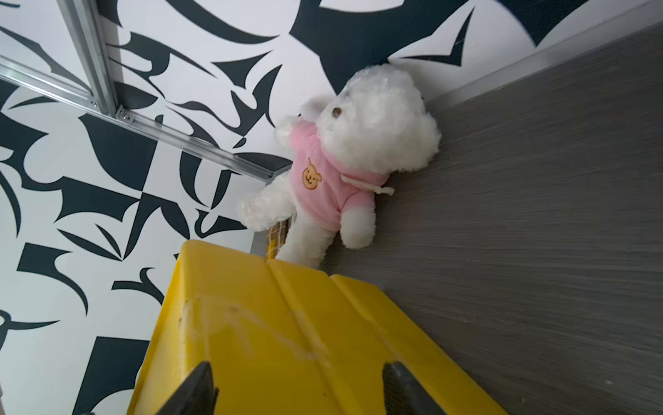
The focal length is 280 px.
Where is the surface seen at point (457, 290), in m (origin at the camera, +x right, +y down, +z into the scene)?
(0.115, 0.072, 0.270)

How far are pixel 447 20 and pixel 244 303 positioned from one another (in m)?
0.303

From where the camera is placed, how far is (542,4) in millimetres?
257

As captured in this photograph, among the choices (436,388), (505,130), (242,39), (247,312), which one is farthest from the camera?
(242,39)

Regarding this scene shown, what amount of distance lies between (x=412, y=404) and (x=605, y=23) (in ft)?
1.071

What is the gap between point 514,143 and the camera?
0.885 ft

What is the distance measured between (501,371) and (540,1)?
0.922ft

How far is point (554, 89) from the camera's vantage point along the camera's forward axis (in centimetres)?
25.8

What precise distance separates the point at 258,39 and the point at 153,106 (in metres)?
0.375

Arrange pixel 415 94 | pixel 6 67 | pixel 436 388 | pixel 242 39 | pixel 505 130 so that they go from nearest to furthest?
pixel 436 388 → pixel 505 130 → pixel 415 94 → pixel 242 39 → pixel 6 67

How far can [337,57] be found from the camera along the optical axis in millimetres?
362

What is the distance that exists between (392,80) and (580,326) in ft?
0.819

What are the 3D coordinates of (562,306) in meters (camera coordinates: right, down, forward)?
(0.159, 0.065, 0.209)

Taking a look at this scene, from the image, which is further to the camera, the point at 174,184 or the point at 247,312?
the point at 174,184

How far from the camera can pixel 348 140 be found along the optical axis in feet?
1.033

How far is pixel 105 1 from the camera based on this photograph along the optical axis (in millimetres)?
336

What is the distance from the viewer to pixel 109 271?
1.969 feet

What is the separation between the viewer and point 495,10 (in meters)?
0.269

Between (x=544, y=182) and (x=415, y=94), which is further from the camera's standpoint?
(x=415, y=94)

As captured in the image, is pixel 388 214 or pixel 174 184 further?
pixel 174 184

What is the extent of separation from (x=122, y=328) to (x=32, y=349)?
6.19 inches

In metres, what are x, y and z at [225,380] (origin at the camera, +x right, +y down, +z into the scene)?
(-0.047, 0.072, 0.118)

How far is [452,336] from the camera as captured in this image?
26.0cm
